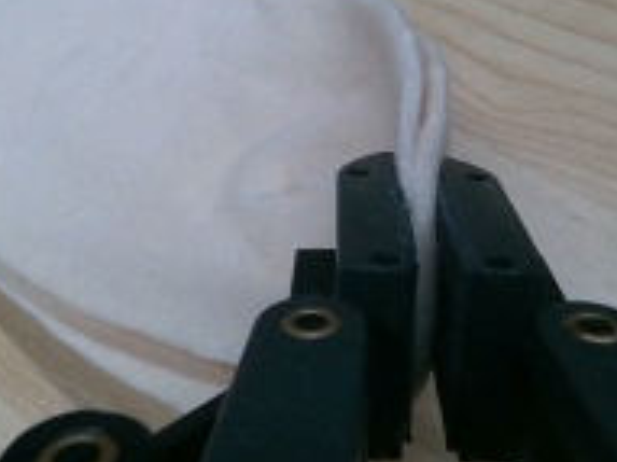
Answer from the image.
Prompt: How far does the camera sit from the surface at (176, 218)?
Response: about 0.119 m

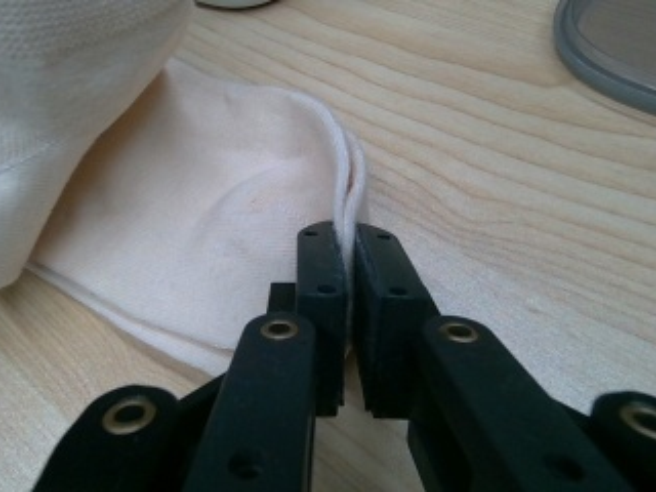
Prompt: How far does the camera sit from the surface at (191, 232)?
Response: about 0.113 m

